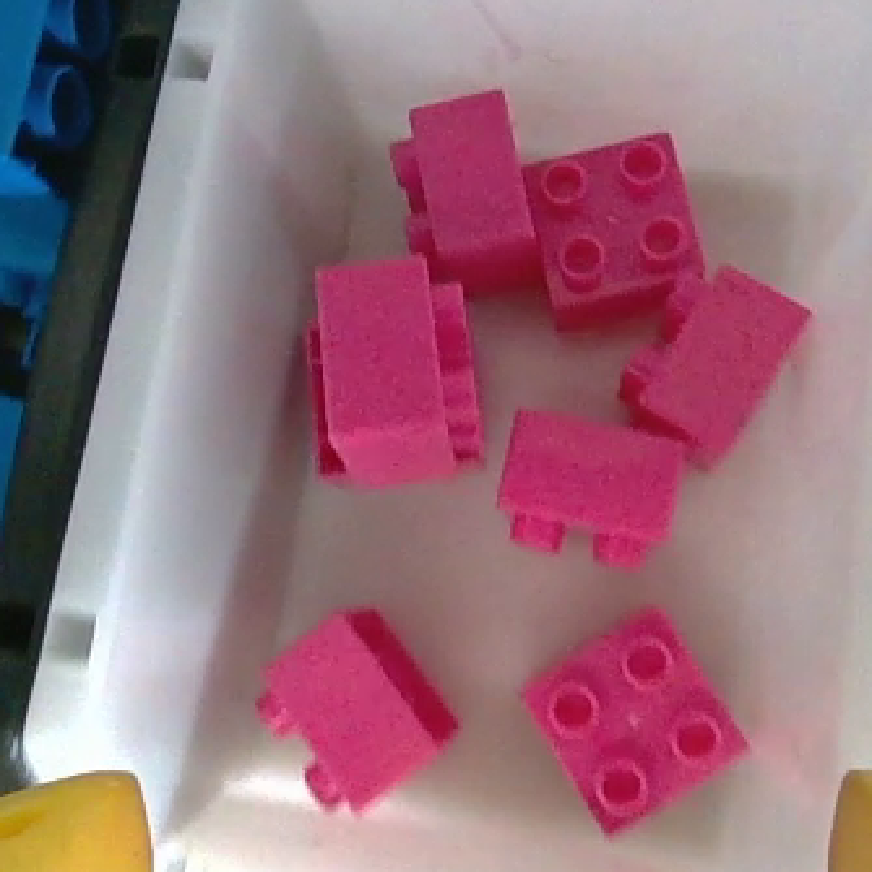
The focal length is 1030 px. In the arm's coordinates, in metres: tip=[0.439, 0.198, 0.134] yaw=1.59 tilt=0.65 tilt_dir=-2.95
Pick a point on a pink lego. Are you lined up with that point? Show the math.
Pink lego: pixel (636, 727)
Spot straight below the gripper: (559, 727)
Gap right in the picture: about 0.014 m
Gap up in the picture: about 0.000 m
Picture right, in the arm's axes = (cos(yaw), sin(yaw)) = (cos(1.59), sin(1.59)) = (-0.019, 1.000)
Picture up, in the arm's axes = (-sin(yaw), cos(yaw)) = (-1.000, -0.019)
Move = gap right * picture right + gap up * picture up = 0.014 * (-0.019, 1.000) + 0.000 * (-1.000, -0.019) = (0.000, 0.014) m
Goal = tip + move = (0.439, 0.198) + (0.000, 0.014) = (0.439, 0.212) m
Length of the move = sqrt(0.000^2 + 0.014^2) = 0.014 m
Lined up (within 0.02 m)? 0.014 < 0.02, so yes
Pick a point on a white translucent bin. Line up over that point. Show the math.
White translucent bin: pixel (792, 37)
Spot straight below the gripper: (559, 727)
Gap right in the picture: about 0.043 m
Gap up in the picture: about 0.113 m
Picture right, in the arm's axes = (cos(yaw), sin(yaw)) = (cos(1.59), sin(1.59)) = (-0.019, 1.000)
Picture up, in the arm's axes = (-sin(yaw), cos(yaw)) = (-1.000, -0.019)
Move = gap right * picture right + gap up * picture up = 0.043 * (-0.019, 1.000) + 0.113 * (-1.000, -0.019) = (-0.114, 0.041) m
Goal = tip + move = (0.439, 0.198) + (-0.114, 0.041) = (0.325, 0.239) m
Length of the move = sqrt((-0.114)^2 + 0.041^2) = 0.121 m
Lined up before the move (within 0.02 m)? 0.121 >= 0.02, so no
